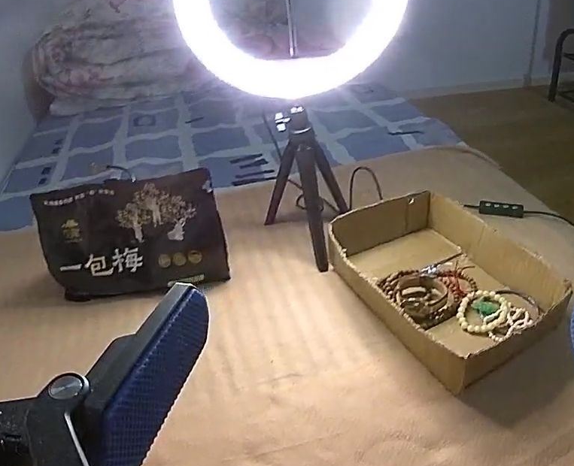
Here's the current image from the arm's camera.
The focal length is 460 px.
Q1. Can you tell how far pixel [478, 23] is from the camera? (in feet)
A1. 6.1 feet.

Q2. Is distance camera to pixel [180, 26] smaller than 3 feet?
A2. Yes.

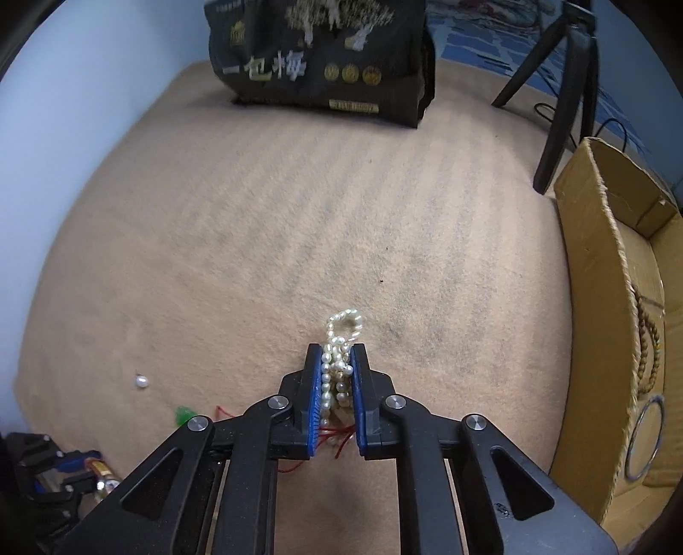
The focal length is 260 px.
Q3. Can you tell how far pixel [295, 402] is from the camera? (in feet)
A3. 0.3 feet.

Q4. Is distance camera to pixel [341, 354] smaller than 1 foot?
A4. Yes.

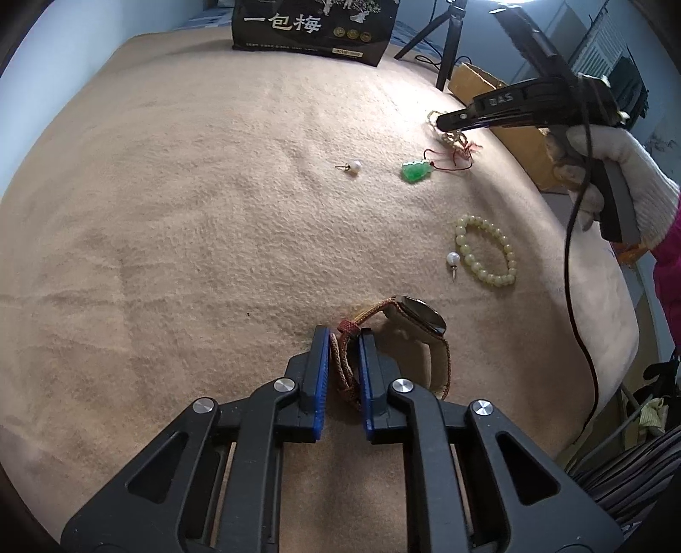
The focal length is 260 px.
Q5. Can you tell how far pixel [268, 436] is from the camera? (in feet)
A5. 0.2 feet.

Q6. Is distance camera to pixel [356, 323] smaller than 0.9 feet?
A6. Yes.

